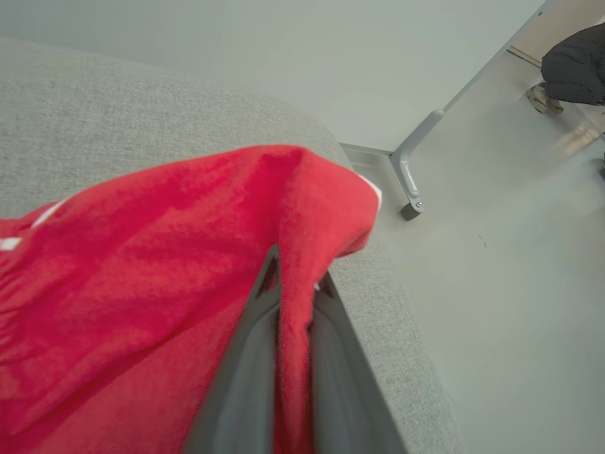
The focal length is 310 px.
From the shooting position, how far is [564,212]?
63.34 inches

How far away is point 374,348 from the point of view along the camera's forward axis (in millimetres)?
200

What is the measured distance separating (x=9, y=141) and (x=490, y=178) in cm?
166.3

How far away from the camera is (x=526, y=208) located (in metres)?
1.457

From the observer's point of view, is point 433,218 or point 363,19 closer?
point 363,19

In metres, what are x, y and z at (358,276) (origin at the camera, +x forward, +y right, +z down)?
(0.226, 0.040, 0.036)

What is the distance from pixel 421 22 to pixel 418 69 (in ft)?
0.346

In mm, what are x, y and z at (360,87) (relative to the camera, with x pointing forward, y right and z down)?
(675, 123, -301)

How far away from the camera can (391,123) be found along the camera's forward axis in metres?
0.798

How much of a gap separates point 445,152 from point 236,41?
1.163 metres

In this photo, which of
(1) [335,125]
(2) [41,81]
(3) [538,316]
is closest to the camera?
(2) [41,81]

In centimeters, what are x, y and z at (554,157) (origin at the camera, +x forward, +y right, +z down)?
(197.5, 155.3, -43.0)

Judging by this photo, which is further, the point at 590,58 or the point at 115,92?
the point at 590,58

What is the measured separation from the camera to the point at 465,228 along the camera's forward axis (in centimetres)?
116.2

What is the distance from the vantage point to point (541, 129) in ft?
7.056

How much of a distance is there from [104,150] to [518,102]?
2.770 meters

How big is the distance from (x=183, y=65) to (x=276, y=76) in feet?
0.570

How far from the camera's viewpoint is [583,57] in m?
2.135

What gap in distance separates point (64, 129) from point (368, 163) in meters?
0.877

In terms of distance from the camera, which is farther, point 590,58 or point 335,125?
point 590,58

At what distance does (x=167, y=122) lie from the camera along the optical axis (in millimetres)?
214

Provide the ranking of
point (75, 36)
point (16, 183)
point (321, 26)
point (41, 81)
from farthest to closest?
1. point (321, 26)
2. point (75, 36)
3. point (41, 81)
4. point (16, 183)

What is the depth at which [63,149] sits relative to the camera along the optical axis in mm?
164
